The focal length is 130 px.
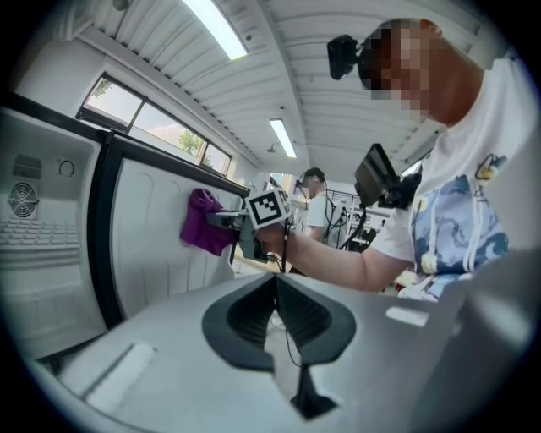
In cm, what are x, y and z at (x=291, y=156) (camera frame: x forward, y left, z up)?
(262.5, -41.6, 124.1)

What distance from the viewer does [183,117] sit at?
6.066 ft

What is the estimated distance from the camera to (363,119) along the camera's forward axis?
141.2cm

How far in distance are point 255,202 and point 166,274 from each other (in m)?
0.250

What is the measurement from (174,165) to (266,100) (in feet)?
7.169

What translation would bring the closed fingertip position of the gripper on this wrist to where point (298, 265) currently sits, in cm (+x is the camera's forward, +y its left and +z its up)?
(15.8, -5.1, -6.5)

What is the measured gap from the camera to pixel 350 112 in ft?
4.575

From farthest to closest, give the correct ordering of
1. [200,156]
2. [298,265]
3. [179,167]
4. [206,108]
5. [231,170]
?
[231,170] → [200,156] → [206,108] → [298,265] → [179,167]

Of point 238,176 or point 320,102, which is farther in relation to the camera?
point 238,176

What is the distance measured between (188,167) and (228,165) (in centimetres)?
373.5

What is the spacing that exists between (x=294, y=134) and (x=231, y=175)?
6.662 feet

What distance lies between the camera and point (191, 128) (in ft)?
7.249

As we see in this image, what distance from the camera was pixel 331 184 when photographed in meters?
3.837

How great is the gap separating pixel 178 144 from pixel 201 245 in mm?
2991

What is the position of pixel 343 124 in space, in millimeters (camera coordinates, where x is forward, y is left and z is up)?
(1680, -1169, 1445)

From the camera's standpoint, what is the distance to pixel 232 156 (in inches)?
138.12

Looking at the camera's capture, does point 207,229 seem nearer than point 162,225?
No

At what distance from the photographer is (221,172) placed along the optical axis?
3.436 metres

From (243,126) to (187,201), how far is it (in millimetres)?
2918

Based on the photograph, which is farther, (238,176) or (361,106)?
(238,176)

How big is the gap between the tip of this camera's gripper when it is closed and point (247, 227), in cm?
15.3

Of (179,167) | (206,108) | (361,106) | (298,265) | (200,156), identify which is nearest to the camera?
(179,167)

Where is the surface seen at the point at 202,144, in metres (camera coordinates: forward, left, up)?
(2.654, 1.690, 1.671)

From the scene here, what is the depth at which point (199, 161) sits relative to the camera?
8.800ft

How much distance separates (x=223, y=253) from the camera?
36.6cm

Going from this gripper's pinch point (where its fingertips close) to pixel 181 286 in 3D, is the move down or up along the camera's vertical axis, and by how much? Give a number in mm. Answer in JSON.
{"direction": "down", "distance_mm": 128}

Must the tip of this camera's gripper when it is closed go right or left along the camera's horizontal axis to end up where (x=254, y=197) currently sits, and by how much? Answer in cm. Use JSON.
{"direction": "left", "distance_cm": 4.1}
